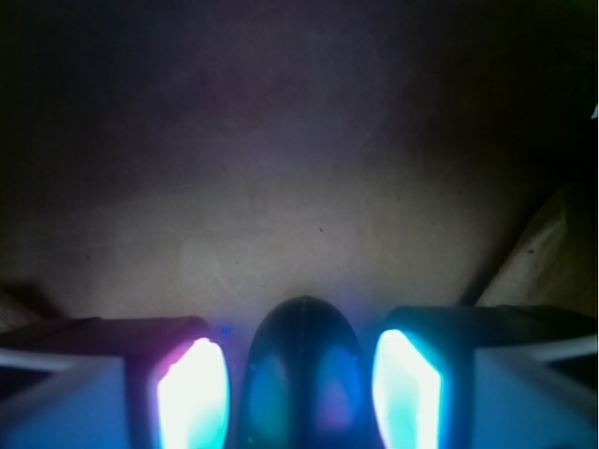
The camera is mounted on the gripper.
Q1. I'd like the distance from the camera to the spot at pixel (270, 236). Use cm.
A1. 8.7cm

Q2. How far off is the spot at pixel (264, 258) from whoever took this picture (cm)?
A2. 8.8cm

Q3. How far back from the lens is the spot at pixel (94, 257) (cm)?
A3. 8.6cm

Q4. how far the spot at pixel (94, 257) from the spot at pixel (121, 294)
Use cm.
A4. 1.3cm

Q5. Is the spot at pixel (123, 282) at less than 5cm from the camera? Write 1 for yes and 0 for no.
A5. 0

